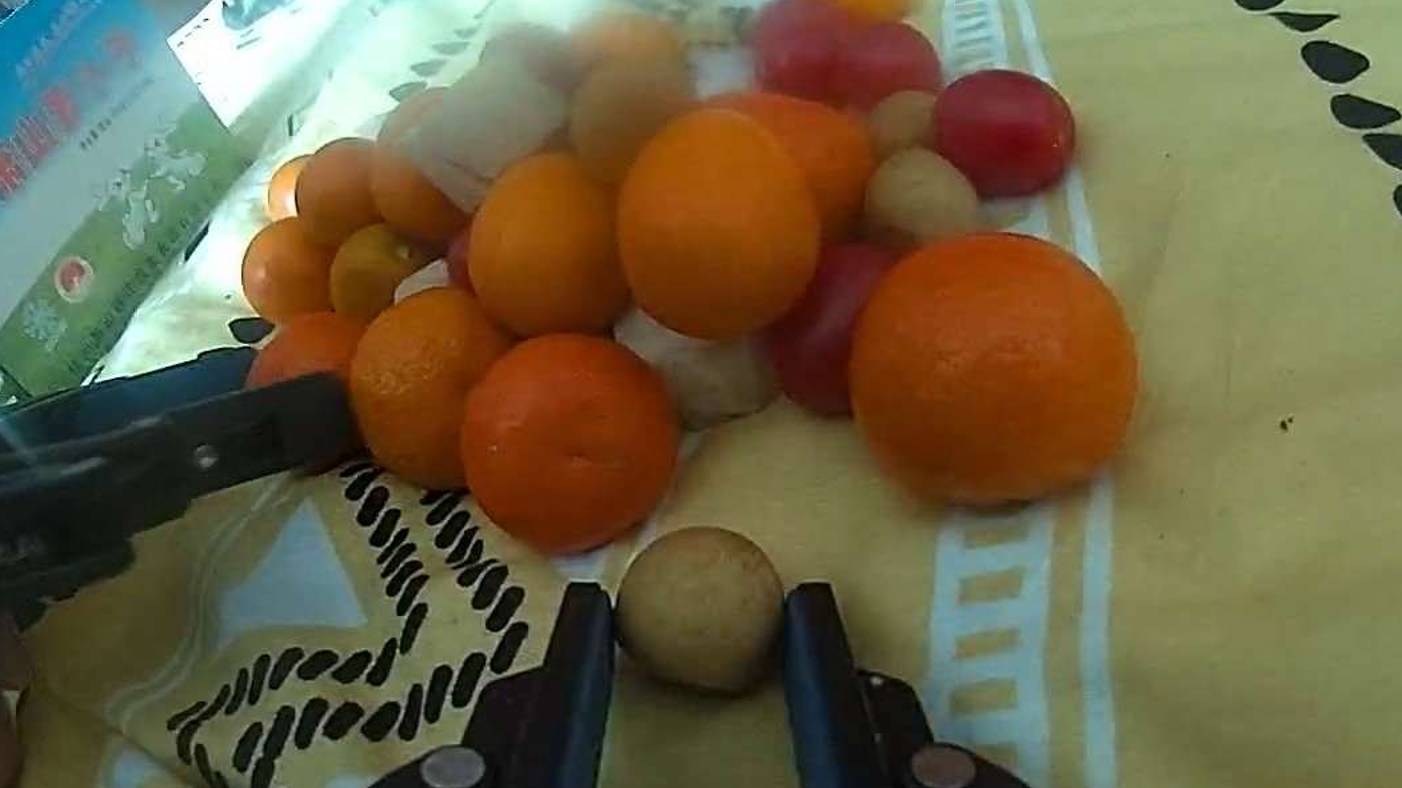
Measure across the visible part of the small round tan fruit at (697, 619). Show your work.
Actual span ≈ 2.4 cm
Edges: (687, 688), (713, 526)
Apparent span = √((713 − 687)² + (688 − 526)²) = 164 px
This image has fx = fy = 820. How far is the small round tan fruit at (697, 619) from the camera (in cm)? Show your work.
Depth = focal length × actual span / apparent span = 820 × 2.4 / 164 = 12.0 cm
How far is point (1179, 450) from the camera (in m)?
0.105
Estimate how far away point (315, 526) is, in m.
0.172
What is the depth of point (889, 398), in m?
0.116
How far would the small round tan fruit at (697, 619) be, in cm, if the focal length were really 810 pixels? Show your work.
Depth = focal length × actual span / apparent span = 810 × 2.4 / 164 = 11.9 cm
